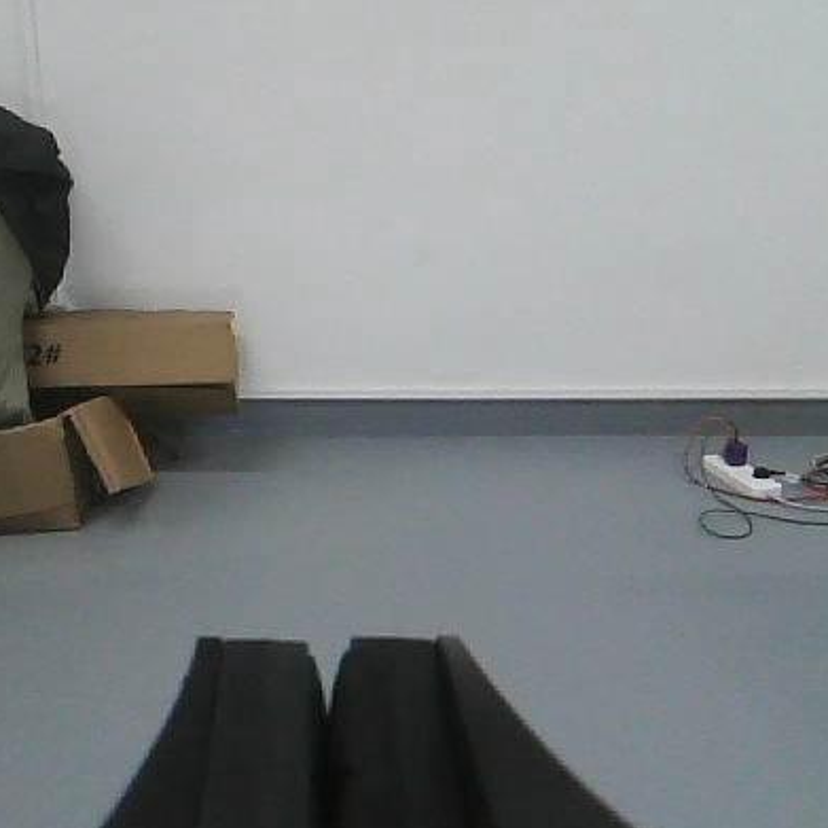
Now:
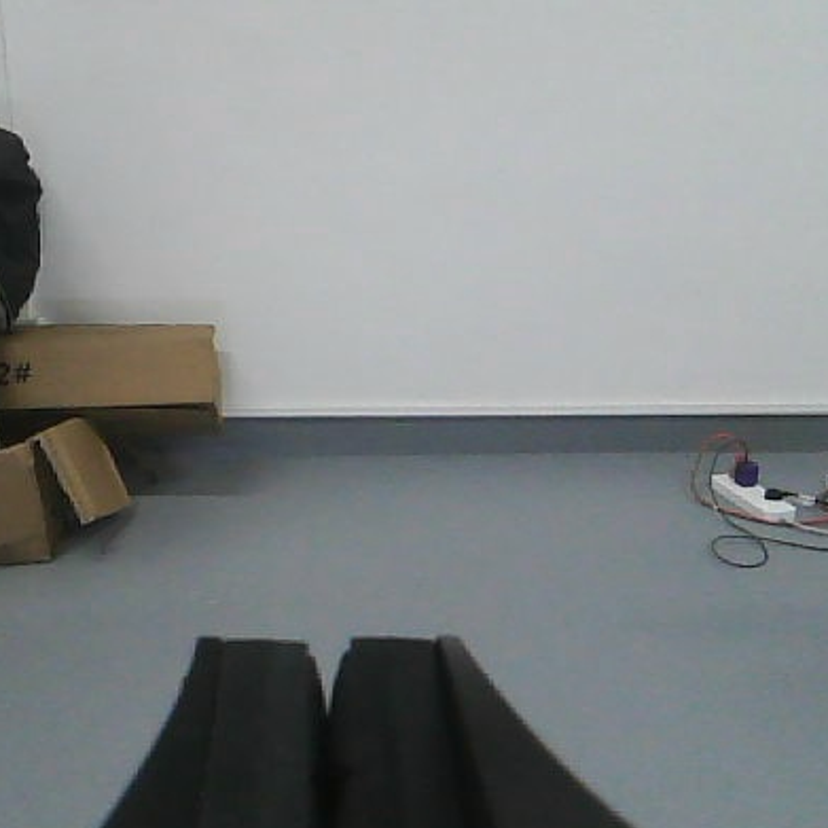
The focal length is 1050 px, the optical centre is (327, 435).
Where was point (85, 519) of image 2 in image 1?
[112, 490]
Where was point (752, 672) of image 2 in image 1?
[733, 629]
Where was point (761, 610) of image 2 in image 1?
[744, 576]
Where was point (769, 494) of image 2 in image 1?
[757, 472]
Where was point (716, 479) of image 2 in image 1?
[707, 459]
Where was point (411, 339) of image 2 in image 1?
[419, 326]
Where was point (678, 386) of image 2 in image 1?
[674, 371]
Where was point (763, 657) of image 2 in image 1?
[744, 617]
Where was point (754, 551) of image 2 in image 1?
[741, 524]
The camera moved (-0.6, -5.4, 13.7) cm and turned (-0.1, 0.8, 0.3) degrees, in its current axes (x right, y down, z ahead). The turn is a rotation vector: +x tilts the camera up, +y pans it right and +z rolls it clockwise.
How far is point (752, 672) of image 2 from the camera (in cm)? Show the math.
In image 1: (733, 629)
Lens distortion: small
With the camera's turn undone = (733, 629) rotated by (0.1, -0.8, -0.3) degrees = (717, 624)
Shift in y = 624 - 672 = -48 px
Pixels from centre = 624 - 435 = 189 px
Depth = (focal length * move down - pixels from centre * move ahead) / shift = (1050 * (-5.4) - 189 * 13.7) / (-48) = (-5670 - 2589.3) / (-48) = -8259.3 / (-48) = 172.1 cm
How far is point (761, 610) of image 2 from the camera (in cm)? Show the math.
In image 1: (744, 576)
Lens distortion: small
With the camera's turn undone = (744, 576) rotated by (0.1, -0.8, -0.3) degrees = (728, 571)
Shift in y = 571 - 610 = -39 px
Pixels from centre = 571 - 435 = 136 px
Depth = (focal length * move down - pixels from centre * move ahead) / shift = (1050 * (-5.4) - 136 * 13.7) / (-39) = (-5670 - 1863.2) / (-39) = -7533.2 / (-39) = 193.2 cm
